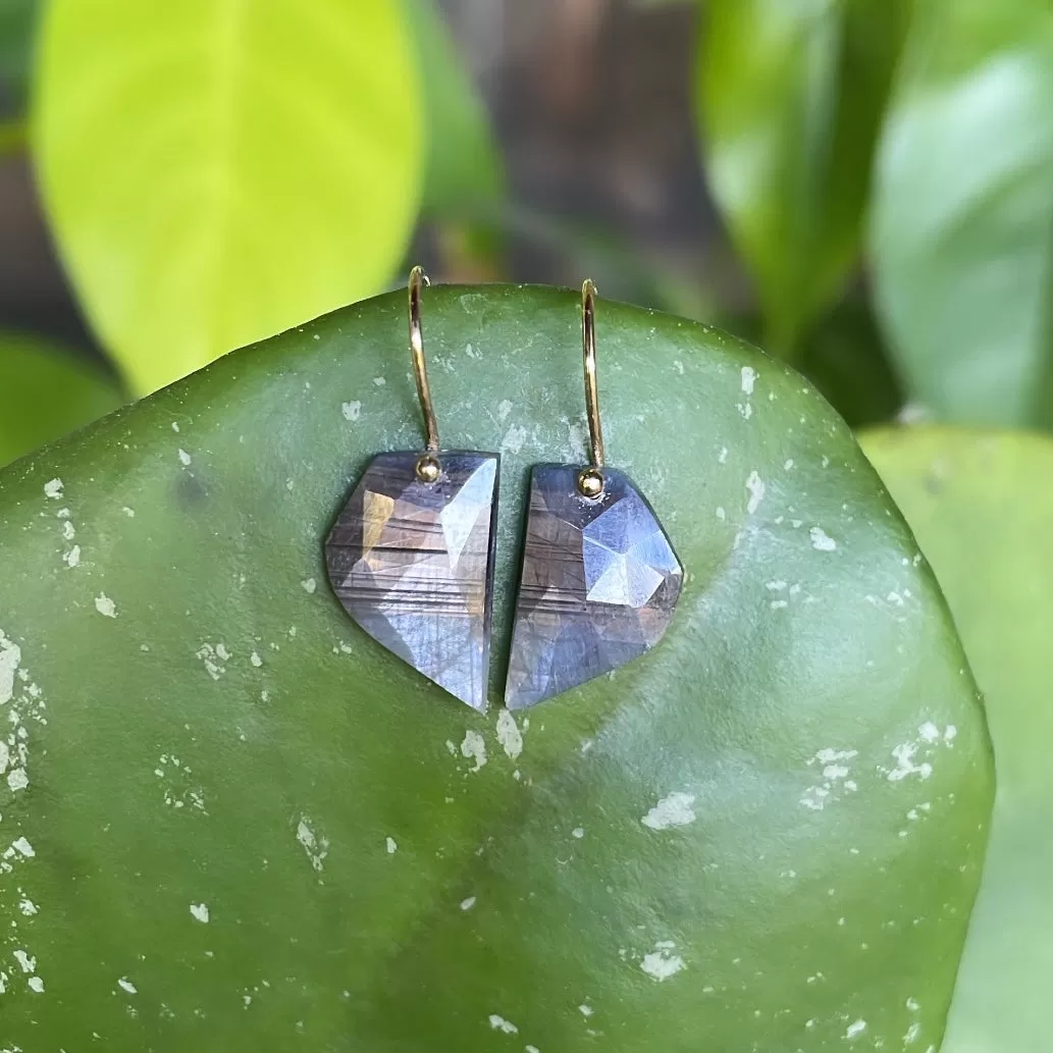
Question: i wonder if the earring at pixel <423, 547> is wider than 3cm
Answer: nope

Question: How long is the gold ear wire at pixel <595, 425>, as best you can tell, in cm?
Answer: around 1.5cm

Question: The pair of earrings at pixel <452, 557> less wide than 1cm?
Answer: nope

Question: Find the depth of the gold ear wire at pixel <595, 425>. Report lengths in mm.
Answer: around 110mm

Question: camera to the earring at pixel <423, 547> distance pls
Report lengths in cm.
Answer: around 11.1cm

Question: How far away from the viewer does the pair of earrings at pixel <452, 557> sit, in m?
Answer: around 0.111m

